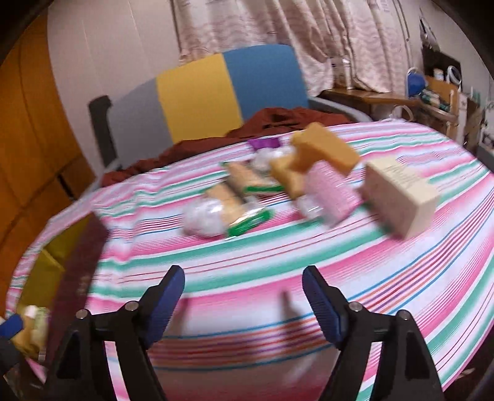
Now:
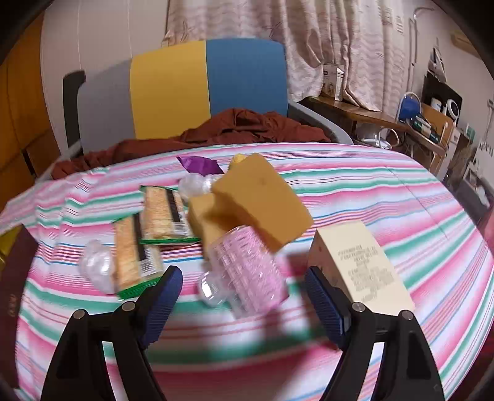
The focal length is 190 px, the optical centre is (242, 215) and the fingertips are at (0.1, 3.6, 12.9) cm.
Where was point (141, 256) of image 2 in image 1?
[244, 201]
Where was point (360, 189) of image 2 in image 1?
[386, 150]
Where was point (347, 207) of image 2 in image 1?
[379, 161]
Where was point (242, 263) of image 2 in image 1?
[327, 181]
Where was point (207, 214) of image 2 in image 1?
[290, 166]
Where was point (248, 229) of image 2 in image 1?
[324, 162]
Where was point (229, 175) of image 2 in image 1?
[305, 132]
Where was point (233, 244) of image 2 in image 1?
[318, 171]
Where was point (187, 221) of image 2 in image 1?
[272, 177]
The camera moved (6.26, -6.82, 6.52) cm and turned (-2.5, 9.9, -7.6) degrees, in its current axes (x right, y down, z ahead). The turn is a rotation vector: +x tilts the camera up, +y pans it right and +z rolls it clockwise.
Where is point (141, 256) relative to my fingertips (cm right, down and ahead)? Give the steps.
Match in image 1: (244, 201)
Lens distortion: too large to triangulate
Depth ≈ 16.1 cm
Right of the camera ≈ -9.7 cm
Down from the camera ≈ 3.9 cm
Offset = (right, down, depth) - fingertips = (-9.7, 3.9, 16.1) - (0.1, 3.6, 12.9) = (-9.8, 0.3, 3.2) cm
Between the fingers? no
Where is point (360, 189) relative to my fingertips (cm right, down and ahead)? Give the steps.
Match in image 1: (386, 150)
Lens distortion: too large to triangulate
Depth ≈ 26.7 cm
Right of the camera ≈ 19.4 cm
Down from the camera ≈ -4.2 cm
Offset = (right, down, depth) - fingertips = (19.4, -4.2, 26.7) - (0.1, 3.6, 12.9) = (19.3, -7.8, 13.8) cm
Between the fingers? no
